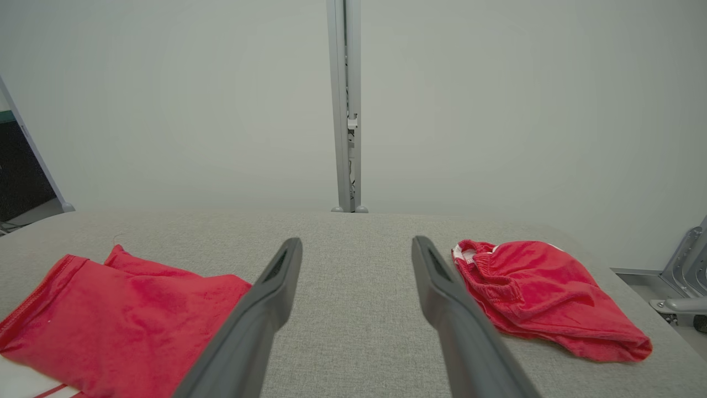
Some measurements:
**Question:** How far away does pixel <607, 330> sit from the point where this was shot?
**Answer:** 23.0 cm

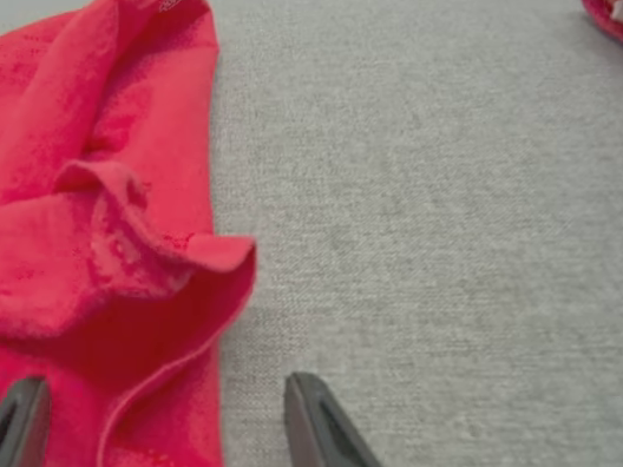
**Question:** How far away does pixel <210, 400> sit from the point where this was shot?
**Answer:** 10.9 cm

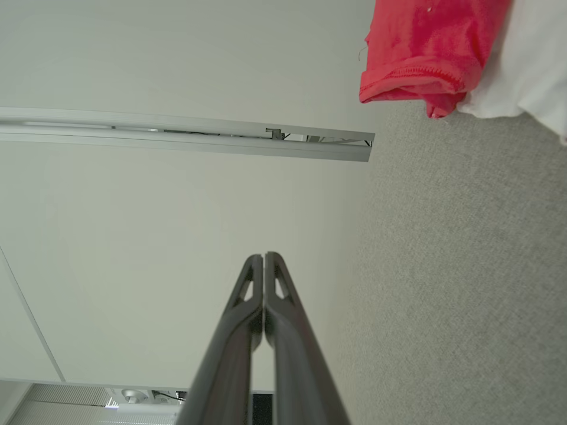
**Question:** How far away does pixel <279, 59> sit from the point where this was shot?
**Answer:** 63.4 cm

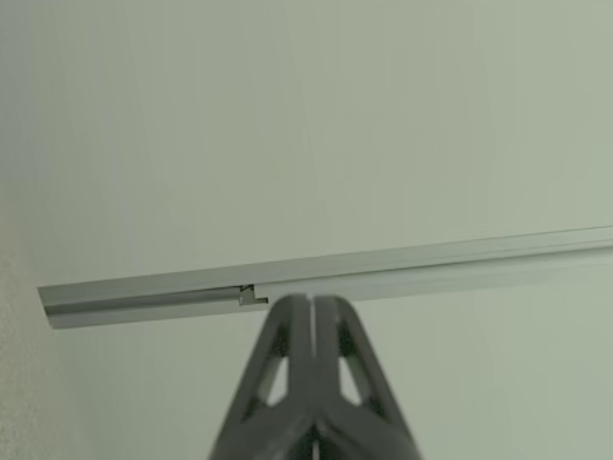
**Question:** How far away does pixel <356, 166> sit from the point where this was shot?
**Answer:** 75.3 cm

